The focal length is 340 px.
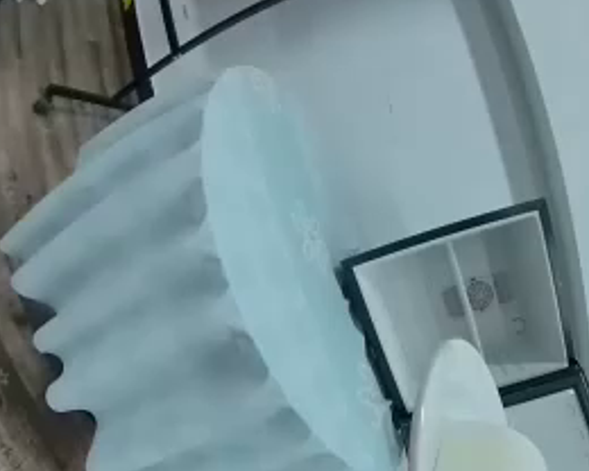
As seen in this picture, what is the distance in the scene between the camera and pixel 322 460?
16.92 inches

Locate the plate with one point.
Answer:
(456,381)

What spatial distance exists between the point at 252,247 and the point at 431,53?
3.599 ft

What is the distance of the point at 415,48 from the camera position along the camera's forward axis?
1.206 meters

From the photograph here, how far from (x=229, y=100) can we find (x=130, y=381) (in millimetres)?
429

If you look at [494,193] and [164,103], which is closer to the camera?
[164,103]

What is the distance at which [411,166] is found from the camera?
1213 millimetres

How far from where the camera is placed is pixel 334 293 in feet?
2.301

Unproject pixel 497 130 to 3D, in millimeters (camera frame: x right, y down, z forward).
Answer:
(663, -419, 1113)

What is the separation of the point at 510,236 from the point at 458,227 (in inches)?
9.96

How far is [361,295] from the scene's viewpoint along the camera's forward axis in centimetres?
71.8

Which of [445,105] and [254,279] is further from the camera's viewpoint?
[445,105]

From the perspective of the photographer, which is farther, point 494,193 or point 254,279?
point 494,193

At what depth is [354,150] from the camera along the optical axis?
4.197 feet

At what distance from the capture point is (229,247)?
1.409 ft

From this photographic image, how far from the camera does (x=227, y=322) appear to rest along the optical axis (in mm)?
392

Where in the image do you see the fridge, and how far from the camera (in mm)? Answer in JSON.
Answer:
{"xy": [490, 345], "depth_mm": 786}

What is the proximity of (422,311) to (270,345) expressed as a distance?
22.75 inches

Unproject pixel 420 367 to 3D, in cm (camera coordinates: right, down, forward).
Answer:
(33.6, 35.9, 86.0)
